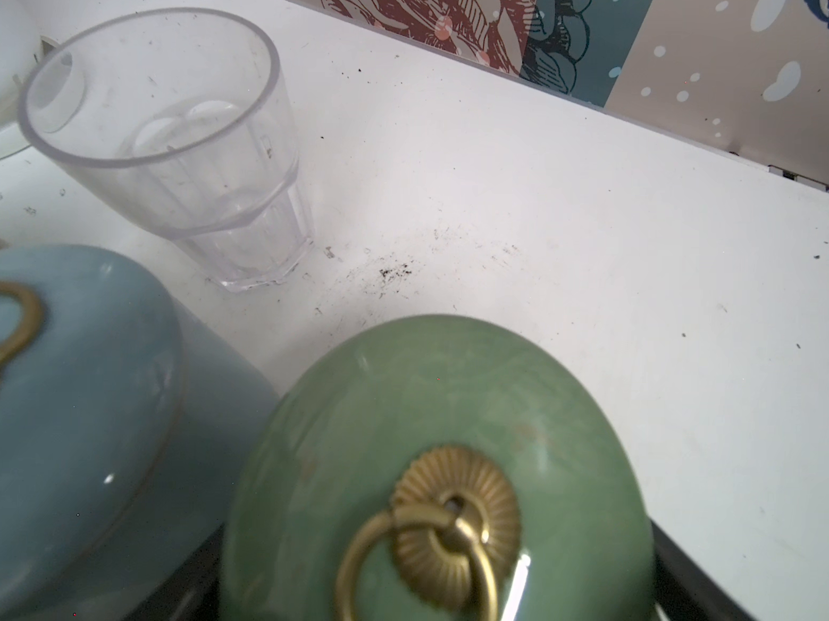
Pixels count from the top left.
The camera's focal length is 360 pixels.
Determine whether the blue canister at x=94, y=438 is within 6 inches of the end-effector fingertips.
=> yes
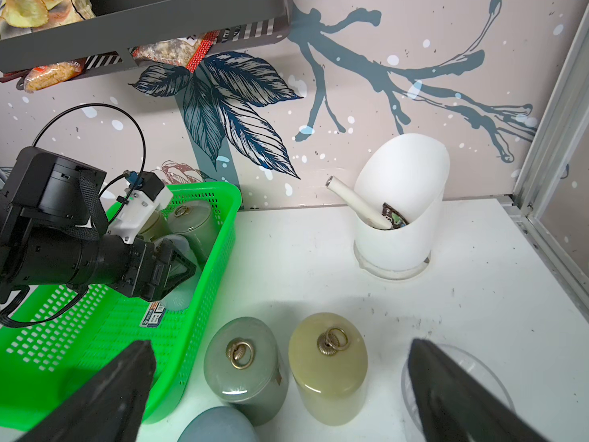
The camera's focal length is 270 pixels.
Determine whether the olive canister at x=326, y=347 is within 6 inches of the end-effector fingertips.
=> no
